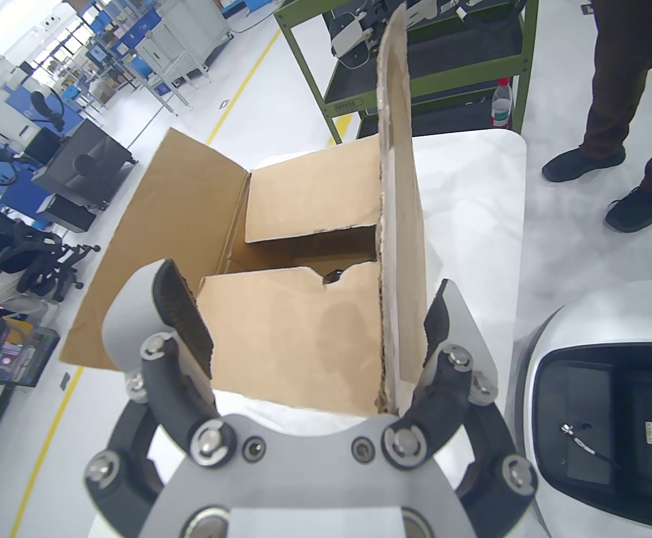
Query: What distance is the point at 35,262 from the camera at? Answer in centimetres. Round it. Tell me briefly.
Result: The depth of the point at 35,262 is 208 cm.
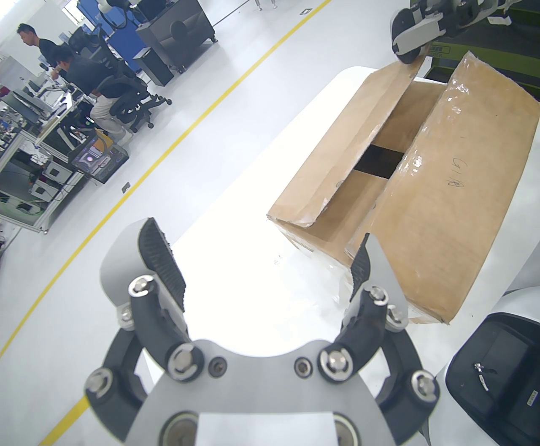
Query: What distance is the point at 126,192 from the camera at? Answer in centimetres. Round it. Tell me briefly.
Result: The depth of the point at 126,192 is 214 cm.
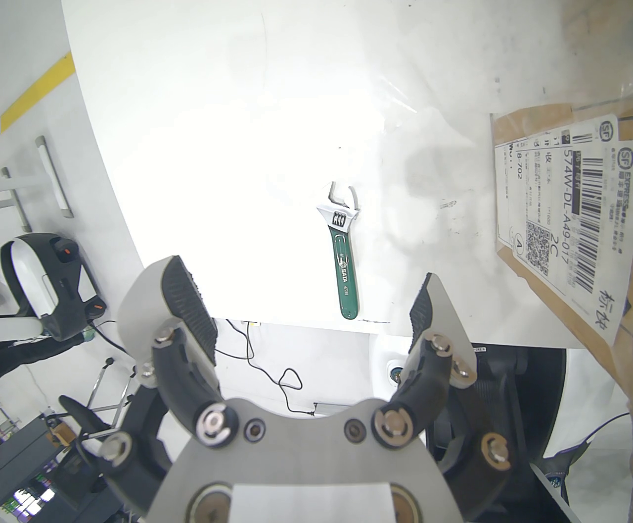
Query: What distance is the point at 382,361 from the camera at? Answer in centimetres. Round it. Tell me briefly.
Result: The depth of the point at 382,361 is 63 cm.
